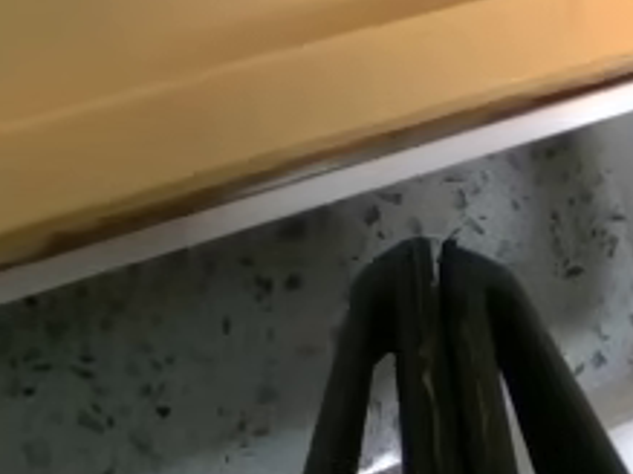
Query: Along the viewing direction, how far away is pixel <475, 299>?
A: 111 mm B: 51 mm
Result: A: 111 mm
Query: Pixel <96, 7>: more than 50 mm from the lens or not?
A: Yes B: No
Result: A: Yes
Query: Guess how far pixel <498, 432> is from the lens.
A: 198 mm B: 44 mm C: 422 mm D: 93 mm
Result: D: 93 mm
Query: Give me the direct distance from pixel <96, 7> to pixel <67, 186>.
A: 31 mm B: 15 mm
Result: B: 15 mm
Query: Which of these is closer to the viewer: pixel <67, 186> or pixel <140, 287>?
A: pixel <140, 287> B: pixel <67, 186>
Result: B: pixel <67, 186>
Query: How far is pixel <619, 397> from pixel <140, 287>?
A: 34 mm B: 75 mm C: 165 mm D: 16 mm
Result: B: 75 mm
